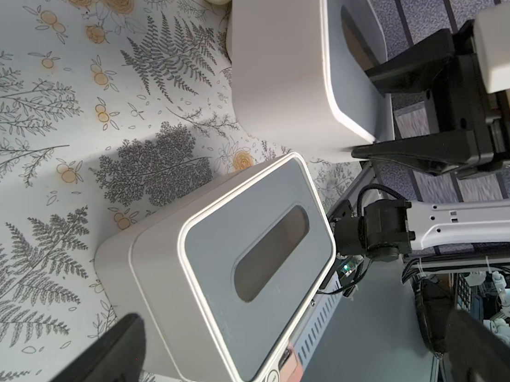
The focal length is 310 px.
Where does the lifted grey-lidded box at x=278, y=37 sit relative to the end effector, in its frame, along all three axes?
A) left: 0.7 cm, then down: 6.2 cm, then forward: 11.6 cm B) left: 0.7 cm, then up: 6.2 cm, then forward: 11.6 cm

B)

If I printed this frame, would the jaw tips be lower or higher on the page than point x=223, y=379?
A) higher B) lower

A)

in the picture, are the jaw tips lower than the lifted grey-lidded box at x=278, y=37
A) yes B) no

A)

